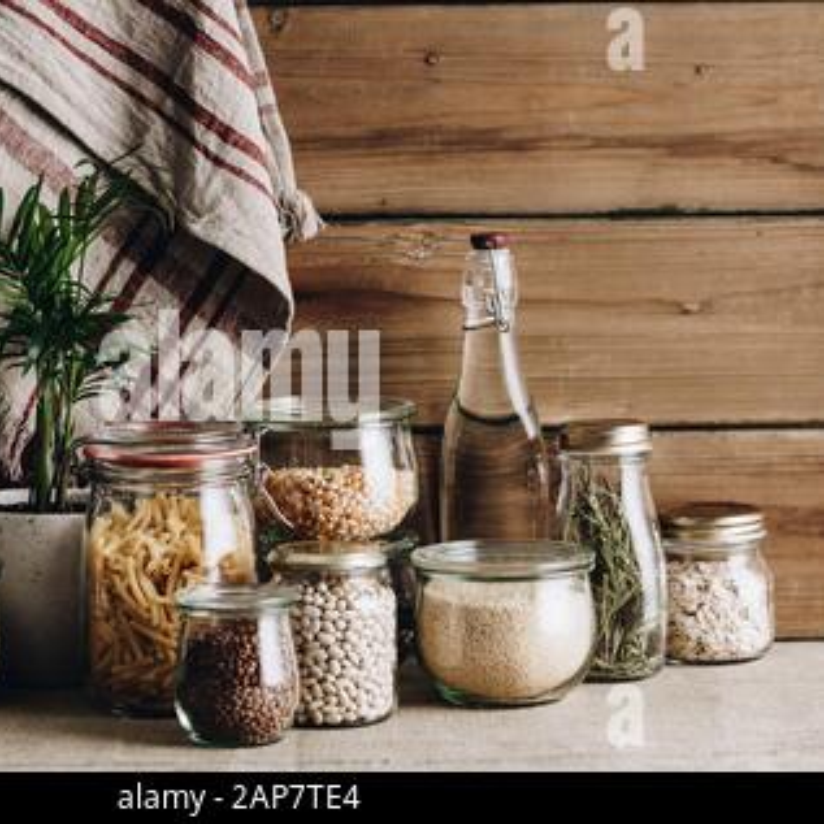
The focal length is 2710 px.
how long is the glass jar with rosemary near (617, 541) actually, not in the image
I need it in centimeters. 15.7 centimeters
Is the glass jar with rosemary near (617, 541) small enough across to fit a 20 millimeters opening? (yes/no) no
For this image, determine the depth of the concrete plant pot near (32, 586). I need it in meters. 1.630 meters
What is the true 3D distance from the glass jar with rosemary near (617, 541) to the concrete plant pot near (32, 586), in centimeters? 35.4 centimeters
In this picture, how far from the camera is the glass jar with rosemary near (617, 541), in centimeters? 163.9 centimeters
